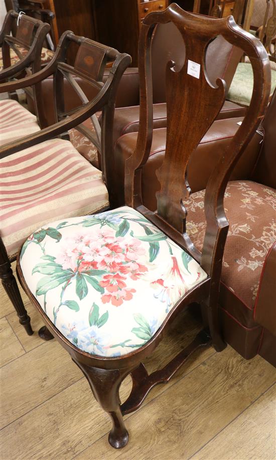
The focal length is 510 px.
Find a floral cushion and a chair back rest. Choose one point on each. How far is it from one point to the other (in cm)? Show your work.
Floral cushion: pixel (108, 278), depth ≈ 116.0 cm
Chair back rest: pixel (193, 124), depth ≈ 112.0 cm
Offset in the image plane ≈ 39.3 cm
Depth offset = 116.0 - 112.0 = 4.0 cm
Straight-line distance = √(offset in the image plane² + depth offset²) = √(39.3² + 4.0²) = 39.5 cm
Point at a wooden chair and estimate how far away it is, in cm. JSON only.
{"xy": [141, 244], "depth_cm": 124.5}
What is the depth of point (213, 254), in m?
1.181
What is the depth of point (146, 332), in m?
1.089
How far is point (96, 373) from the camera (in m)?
1.109
